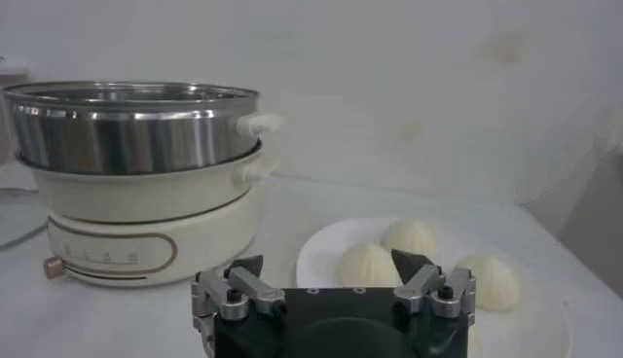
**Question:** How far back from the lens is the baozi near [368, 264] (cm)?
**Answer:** Approximately 39 centimetres.

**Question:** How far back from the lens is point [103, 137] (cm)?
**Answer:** Approximately 30 centimetres.

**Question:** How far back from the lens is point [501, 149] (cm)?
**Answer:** Approximately 67 centimetres.

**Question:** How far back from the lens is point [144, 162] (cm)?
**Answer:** Approximately 33 centimetres.

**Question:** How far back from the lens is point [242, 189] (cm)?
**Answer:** Approximately 43 centimetres.

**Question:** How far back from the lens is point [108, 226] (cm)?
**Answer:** Approximately 35 centimetres.

